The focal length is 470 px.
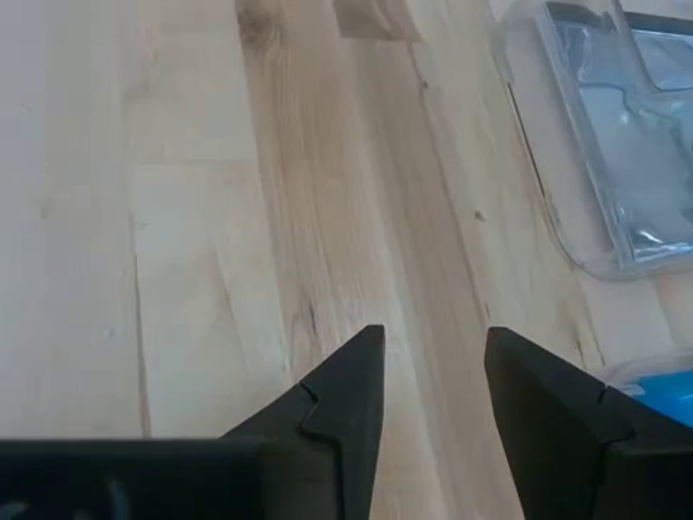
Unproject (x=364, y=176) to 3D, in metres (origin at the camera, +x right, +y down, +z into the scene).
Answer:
(0.008, -0.033, 0.188)

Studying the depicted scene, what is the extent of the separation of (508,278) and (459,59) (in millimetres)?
109

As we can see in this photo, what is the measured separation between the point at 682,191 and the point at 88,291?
0.276m

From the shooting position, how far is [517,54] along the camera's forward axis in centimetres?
23.3

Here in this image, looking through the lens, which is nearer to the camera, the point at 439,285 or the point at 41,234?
the point at 41,234

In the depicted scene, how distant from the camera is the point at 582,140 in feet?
0.744

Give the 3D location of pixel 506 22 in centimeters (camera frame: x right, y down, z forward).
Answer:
(8.4, -12.4, 23.8)

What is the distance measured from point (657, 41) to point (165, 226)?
30.1 centimetres

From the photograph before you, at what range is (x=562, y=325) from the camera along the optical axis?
19.1 centimetres

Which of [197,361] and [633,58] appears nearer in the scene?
[197,361]

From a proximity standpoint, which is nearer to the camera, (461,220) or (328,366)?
(328,366)

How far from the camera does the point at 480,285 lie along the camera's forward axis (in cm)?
18.6

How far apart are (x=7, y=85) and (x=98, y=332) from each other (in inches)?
3.46

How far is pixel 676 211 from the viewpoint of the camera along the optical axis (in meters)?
0.230

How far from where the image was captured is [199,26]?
0.190 metres

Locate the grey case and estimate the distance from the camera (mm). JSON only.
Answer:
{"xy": [673, 137], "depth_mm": 247}

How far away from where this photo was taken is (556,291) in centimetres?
19.5

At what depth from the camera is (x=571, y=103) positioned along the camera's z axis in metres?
0.233
